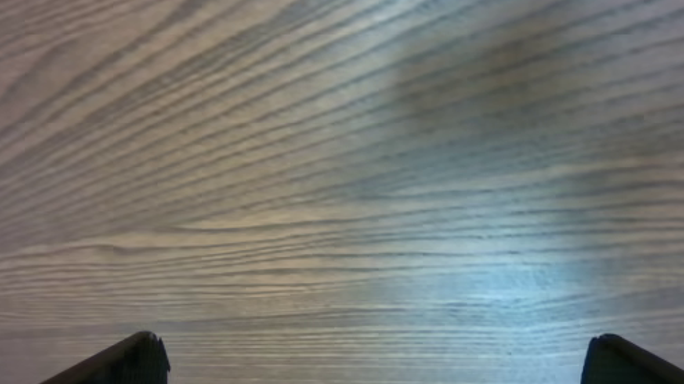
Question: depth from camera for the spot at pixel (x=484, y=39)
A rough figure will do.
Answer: 7 inches

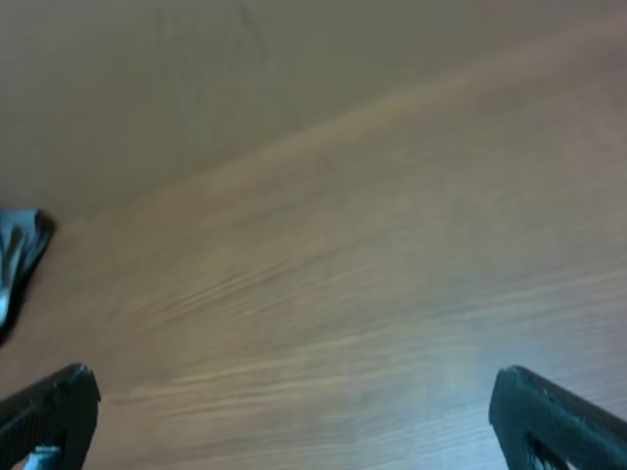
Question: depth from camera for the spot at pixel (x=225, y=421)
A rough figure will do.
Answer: 15 inches

